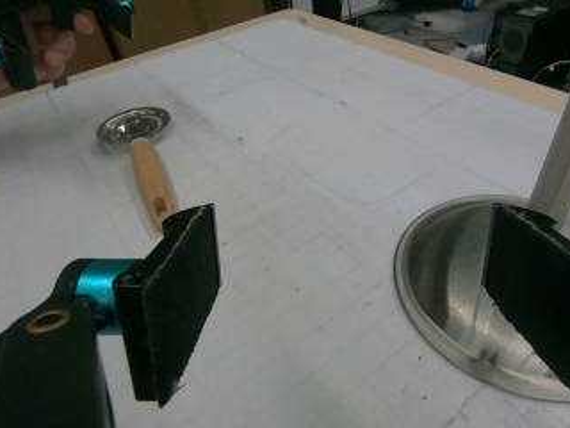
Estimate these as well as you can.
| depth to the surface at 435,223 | 0.261 m |
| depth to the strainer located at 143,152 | 0.355 m |
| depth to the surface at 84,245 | 0.303 m |
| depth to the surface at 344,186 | 0.309 m |
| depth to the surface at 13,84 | 0.283 m |
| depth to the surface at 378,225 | 0.273 m |
